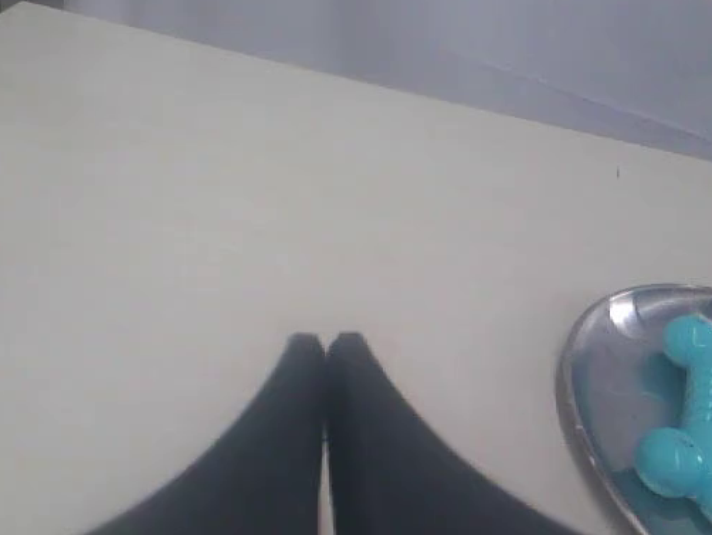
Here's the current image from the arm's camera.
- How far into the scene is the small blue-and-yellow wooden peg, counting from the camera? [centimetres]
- not found
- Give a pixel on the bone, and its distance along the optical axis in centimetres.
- (705, 420), 35.7 cm
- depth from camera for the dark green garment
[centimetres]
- not in the image
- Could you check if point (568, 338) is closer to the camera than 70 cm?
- yes
